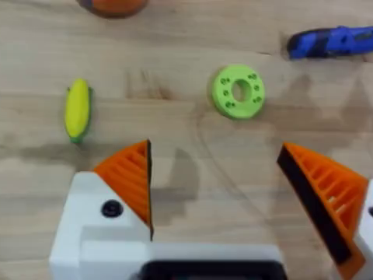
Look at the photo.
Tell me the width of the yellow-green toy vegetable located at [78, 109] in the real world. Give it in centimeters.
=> Around 3.6 cm across.
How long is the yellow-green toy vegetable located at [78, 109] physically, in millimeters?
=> Roughly 91 mm at its longest.
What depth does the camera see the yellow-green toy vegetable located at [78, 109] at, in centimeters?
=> Looks like 39.1 cm.
